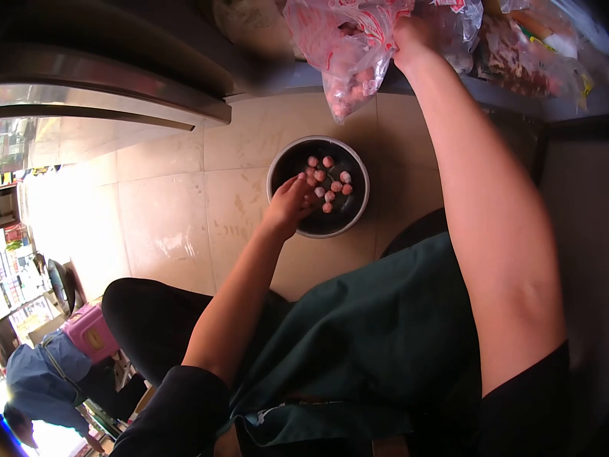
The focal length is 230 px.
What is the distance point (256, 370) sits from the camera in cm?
31.0

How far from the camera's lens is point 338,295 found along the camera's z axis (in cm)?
32.9

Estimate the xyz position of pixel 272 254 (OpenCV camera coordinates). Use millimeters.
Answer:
(-51, 42, 375)

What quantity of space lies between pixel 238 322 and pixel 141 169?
73.1 centimetres

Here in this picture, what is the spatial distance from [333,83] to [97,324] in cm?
117.2

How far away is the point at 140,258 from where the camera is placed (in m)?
0.799

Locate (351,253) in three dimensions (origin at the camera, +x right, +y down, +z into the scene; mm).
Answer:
(124, 65, 606)

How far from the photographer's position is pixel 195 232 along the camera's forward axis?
707 mm

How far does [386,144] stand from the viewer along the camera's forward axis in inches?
20.41

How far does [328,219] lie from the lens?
59.4 centimetres

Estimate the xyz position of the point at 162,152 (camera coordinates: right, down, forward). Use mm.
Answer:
(-482, -255, 659)

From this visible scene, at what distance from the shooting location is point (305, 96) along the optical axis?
1.714 ft

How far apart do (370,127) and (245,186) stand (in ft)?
1.210

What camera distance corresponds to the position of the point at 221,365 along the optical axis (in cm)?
28.2

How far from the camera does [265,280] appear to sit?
36.2cm

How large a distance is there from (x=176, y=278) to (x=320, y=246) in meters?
0.559
